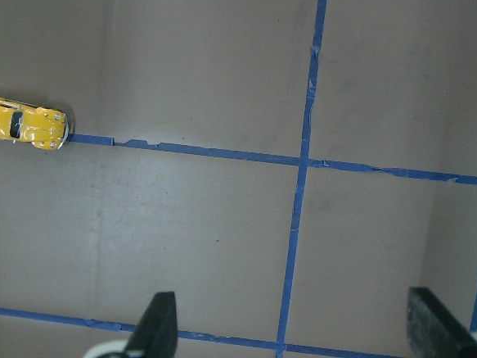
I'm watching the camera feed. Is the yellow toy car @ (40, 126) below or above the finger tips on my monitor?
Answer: The yellow toy car @ (40, 126) appears above the finger tips in the camera image.
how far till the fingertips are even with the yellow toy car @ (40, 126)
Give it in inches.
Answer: Looks like 11.0 in.
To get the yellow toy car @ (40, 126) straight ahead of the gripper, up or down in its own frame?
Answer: Go up.
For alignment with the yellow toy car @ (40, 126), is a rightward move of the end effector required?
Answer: no
